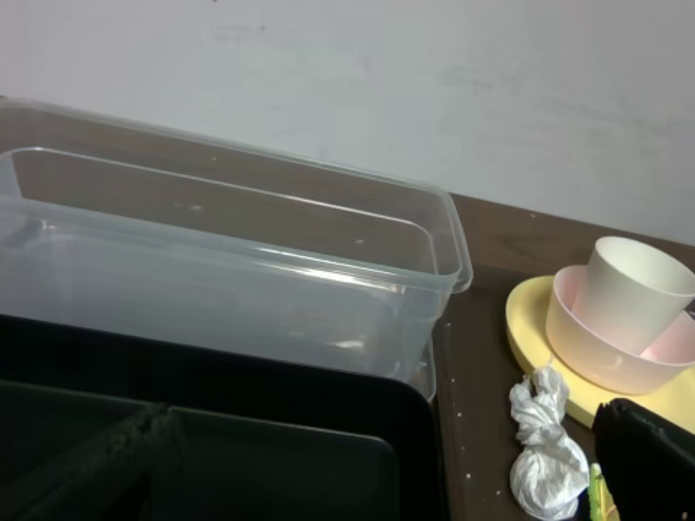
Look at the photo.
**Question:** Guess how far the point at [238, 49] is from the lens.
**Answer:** approximately 55.0 cm

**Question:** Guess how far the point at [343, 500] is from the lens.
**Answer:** approximately 24.5 cm

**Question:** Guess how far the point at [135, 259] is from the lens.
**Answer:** approximately 25.7 cm

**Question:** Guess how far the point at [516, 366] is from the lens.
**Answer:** approximately 34.9 cm

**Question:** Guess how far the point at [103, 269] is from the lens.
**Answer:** approximately 26.4 cm

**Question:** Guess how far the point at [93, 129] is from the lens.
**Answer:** approximately 35.4 cm

